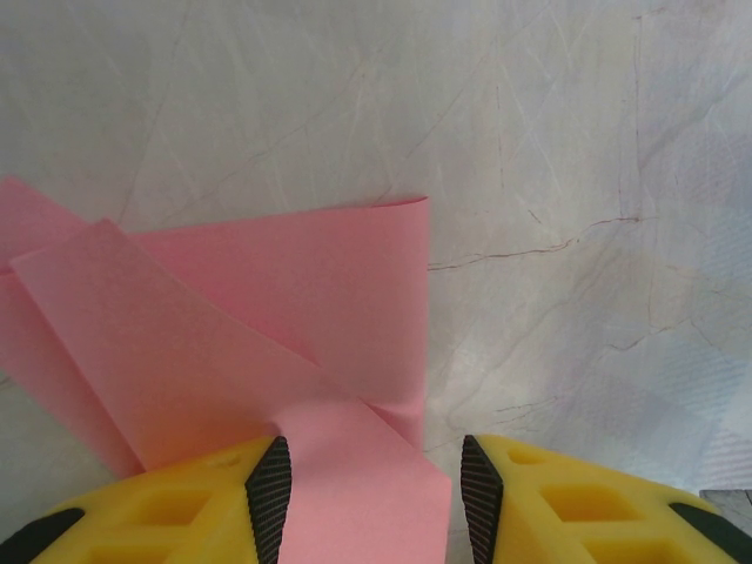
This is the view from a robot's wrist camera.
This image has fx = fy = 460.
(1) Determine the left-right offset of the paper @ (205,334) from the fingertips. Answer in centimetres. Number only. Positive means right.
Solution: -2.8
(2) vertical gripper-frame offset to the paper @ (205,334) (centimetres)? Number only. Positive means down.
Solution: -3.2
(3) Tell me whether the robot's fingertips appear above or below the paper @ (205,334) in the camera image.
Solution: below
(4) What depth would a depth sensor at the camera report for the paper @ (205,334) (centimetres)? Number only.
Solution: 7.5
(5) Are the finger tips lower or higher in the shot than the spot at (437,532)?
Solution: higher
